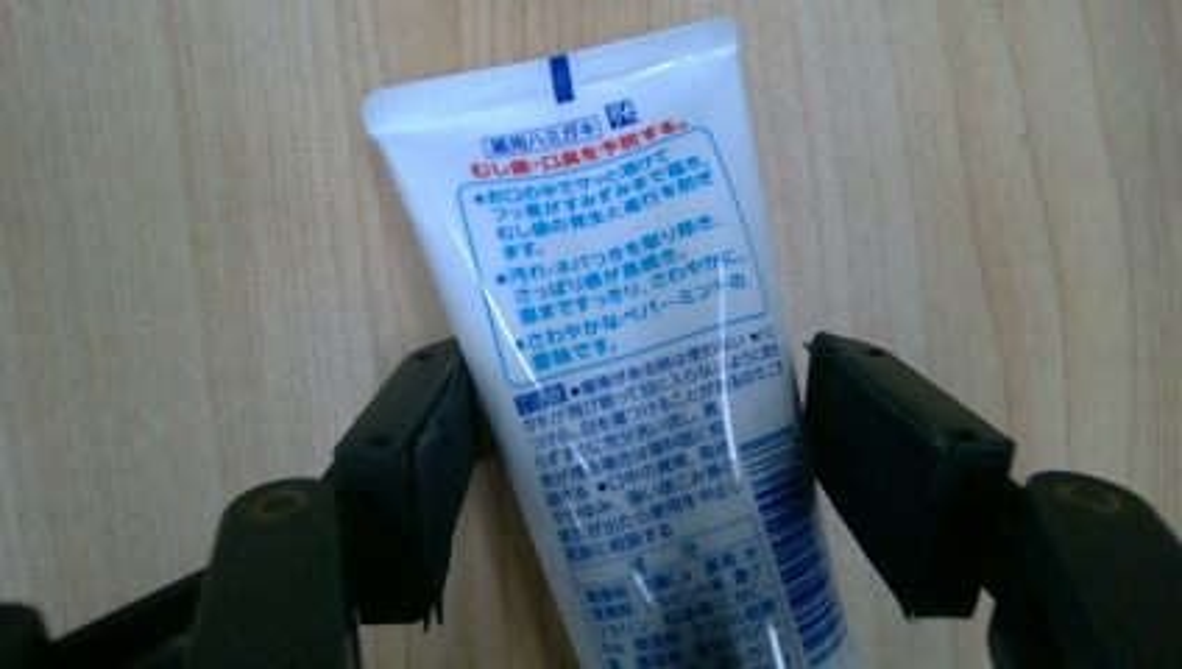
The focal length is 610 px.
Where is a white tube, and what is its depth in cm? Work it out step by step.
Position in the image: (572, 160)
Edges: (484, 398), (788, 341)
Span in the image = sqrt((788 - 484)^2 + (398 - 341)^2) = 309 px
True span ≈ 4.2 cm
Depth = focal length * true span / span in the image = 610 * 4.2 / 309 = 8.3 cm
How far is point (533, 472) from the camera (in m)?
0.080
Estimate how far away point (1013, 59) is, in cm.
11.4
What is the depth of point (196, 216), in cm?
10.0
